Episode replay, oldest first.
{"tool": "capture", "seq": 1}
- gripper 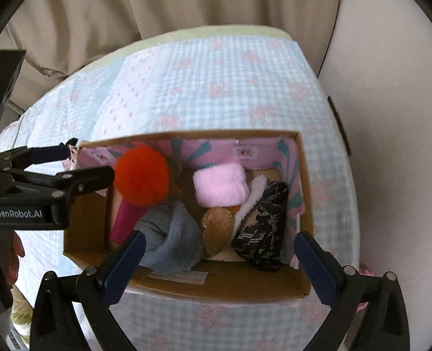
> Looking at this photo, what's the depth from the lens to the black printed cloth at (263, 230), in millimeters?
198 millimeters
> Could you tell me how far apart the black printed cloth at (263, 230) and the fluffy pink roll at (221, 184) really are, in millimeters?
75 millimeters
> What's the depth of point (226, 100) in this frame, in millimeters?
321 millimeters
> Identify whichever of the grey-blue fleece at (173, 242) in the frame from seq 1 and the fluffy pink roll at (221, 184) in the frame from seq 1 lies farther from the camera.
The fluffy pink roll
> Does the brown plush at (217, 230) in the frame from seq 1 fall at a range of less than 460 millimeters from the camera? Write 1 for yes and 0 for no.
1
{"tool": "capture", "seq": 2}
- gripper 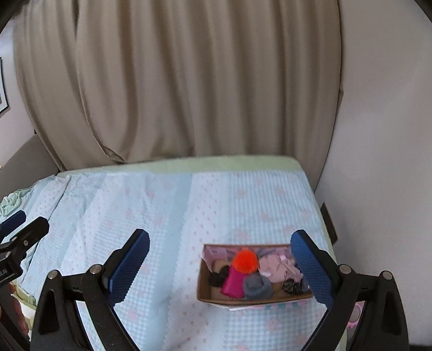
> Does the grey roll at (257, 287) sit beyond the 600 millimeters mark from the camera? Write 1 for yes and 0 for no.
0
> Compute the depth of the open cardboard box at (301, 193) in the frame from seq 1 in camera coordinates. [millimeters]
155 millimeters
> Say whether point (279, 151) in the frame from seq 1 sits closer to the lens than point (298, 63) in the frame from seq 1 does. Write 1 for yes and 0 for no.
1
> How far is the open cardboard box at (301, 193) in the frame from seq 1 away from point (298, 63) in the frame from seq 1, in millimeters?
383 millimeters
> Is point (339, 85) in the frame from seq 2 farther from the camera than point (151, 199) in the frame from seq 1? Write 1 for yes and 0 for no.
1
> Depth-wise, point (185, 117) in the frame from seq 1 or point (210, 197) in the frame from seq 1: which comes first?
Point (210, 197) in the frame from seq 1
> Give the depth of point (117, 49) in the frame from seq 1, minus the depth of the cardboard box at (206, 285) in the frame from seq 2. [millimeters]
76 millimeters
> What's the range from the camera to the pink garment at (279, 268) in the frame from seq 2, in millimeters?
429 millimeters
